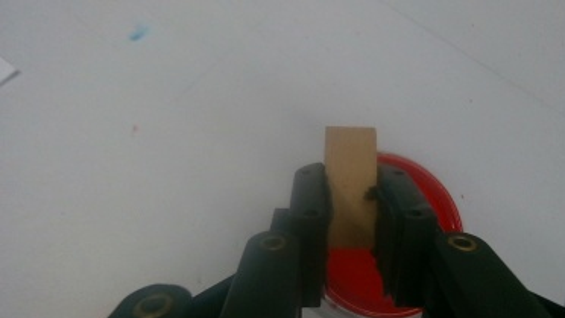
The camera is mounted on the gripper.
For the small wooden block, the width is 1.3 cm.
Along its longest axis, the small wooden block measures 3.4 cm.
